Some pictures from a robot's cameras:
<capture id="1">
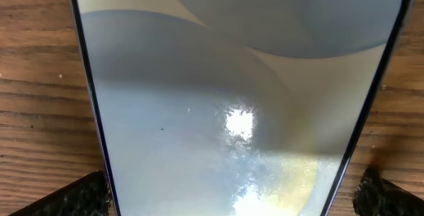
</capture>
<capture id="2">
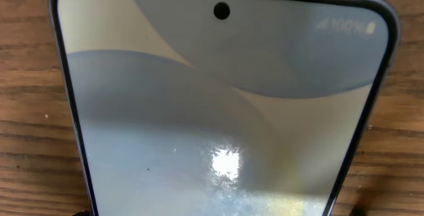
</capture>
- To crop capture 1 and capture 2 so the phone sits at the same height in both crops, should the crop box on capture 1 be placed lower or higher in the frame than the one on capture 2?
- Higher.
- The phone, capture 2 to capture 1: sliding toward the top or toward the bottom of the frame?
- Toward the top.
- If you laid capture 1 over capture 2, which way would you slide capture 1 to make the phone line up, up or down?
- Down.
